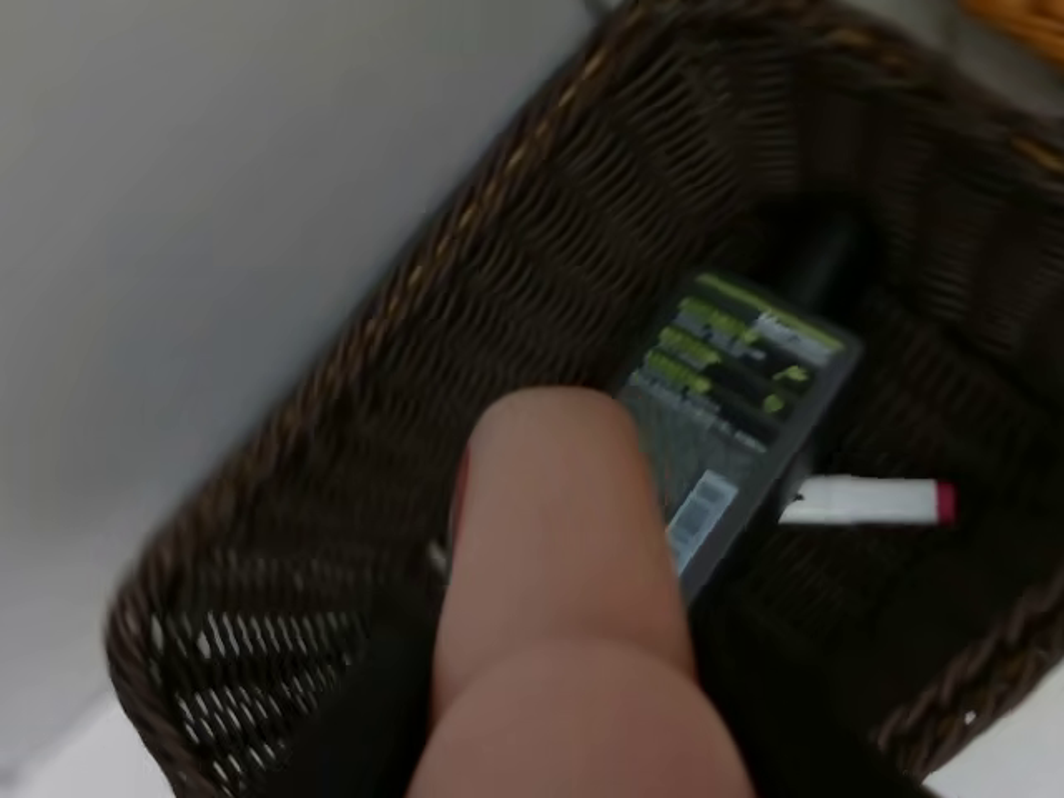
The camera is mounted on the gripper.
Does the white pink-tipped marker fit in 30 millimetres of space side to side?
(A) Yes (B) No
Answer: A
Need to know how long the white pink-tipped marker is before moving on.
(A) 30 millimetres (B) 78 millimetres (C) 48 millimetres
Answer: C
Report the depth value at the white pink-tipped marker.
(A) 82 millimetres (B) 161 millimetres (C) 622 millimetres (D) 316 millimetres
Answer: D
